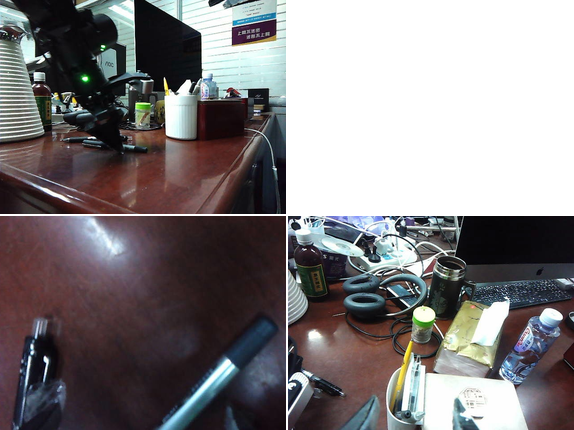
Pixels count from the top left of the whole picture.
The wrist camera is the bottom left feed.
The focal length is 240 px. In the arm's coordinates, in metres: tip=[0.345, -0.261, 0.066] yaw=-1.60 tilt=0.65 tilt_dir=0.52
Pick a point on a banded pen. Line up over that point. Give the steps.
Banded pen: pixel (213, 385)
Where the gripper would land: (158, 401)
Error right in the image ≈ 0.027 m
Error up in the image ≈ 0.012 m
Image right, in the arm's axes = (cos(yaw), sin(yaw)) = (cos(-1.60), sin(-1.60)) = (-0.029, -1.000)
Image up, in the arm's axes = (-sin(yaw), cos(yaw)) = (1.000, -0.029)
Move = error right × image right + error up × image up = 0.027 × (-0.029, -1.000) + 0.012 × (1.000, -0.029) = (0.011, -0.027) m
New position = tip + move = (0.345, -0.261) + (0.011, -0.027) = (0.356, -0.288) m
Distance to move = √(0.011² + (-0.027)²) = 0.029 m
Lined up to begin with (within 0.02 m)? 0.029 ≥ 0.02, so no
